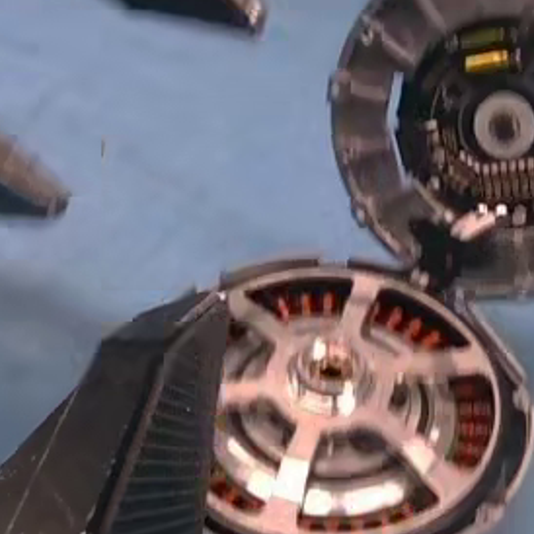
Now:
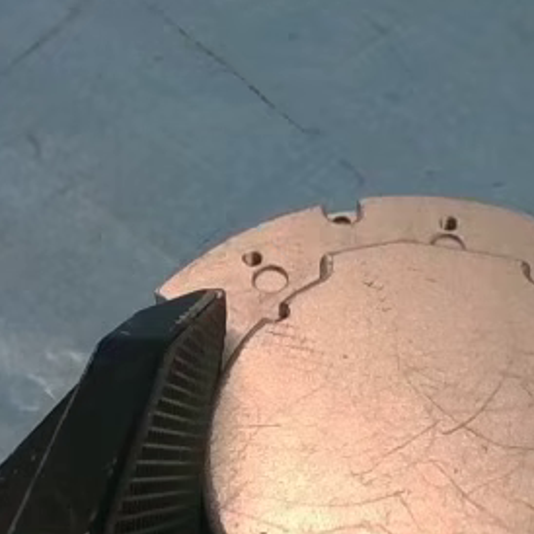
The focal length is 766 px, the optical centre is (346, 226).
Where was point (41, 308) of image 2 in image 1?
[67, 334]
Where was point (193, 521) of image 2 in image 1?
on the gripper
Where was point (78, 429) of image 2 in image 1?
on the gripper
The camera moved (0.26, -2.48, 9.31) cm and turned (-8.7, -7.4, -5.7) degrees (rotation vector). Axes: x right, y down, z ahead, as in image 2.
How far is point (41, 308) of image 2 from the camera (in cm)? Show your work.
In image 1: (67, 334)
Lens distortion: small
Corrected for the turn = (67, 334) rotated by (8.7, 7.4, 5.7) degrees = (173, 193)
Parallax in x = 173 - 41 = 132 px
Pixels from centre = 173 - 346 = -173 px
Depth = (focal length · move right - pixels from centre · move ahead) / parallax = (766 · 0.26 - (-173) · 9.31) / 132 = (199.16 - (-1610.63)) / 132 = 1809.79 / 132 = 13.7 cm
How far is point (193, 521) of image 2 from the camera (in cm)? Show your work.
In image 1: it moves with the camera, so can't triangulate
Depth ≈ 8.4 cm
